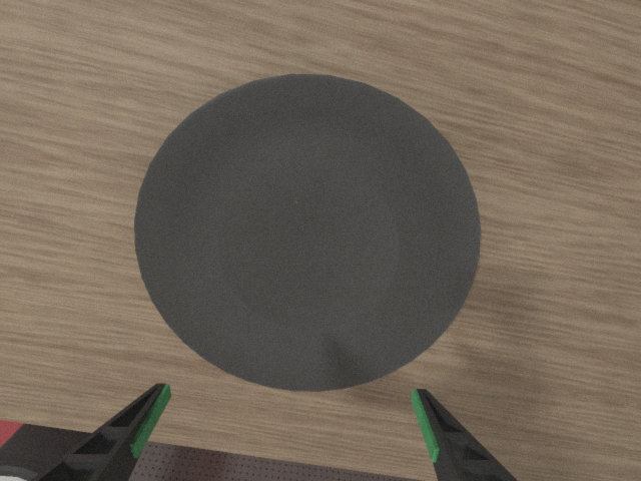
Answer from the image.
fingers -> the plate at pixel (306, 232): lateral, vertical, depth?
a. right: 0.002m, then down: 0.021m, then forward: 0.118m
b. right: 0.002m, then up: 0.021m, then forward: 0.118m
b.
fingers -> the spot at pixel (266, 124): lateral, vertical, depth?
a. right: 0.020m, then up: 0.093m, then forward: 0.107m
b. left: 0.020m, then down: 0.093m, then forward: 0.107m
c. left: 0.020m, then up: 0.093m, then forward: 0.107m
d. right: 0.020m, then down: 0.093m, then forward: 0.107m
c.
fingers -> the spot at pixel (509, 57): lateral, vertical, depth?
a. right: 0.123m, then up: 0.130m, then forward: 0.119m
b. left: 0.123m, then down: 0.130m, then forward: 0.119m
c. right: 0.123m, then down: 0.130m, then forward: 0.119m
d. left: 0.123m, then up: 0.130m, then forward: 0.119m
a.
